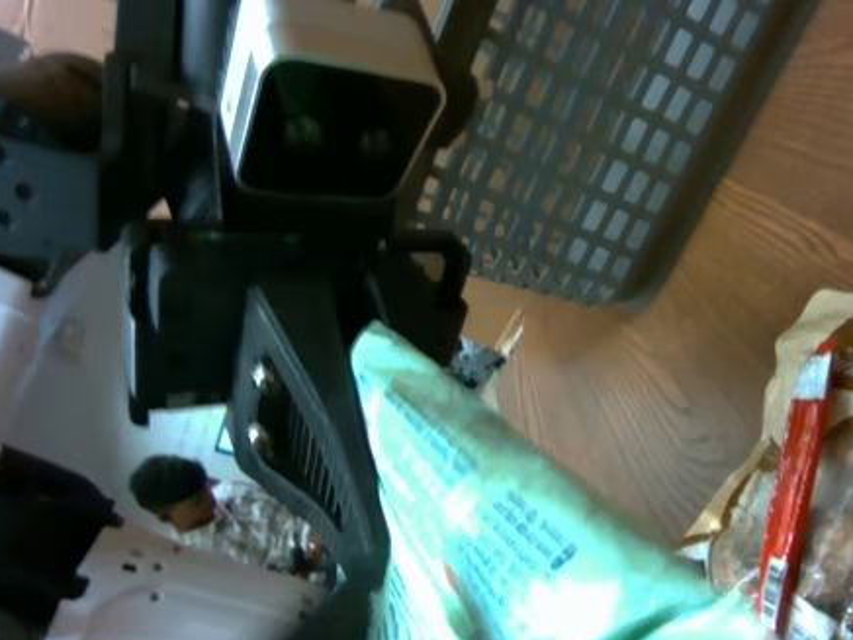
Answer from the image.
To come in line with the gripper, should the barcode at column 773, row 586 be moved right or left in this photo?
Left.
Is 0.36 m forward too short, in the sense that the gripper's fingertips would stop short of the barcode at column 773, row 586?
No.
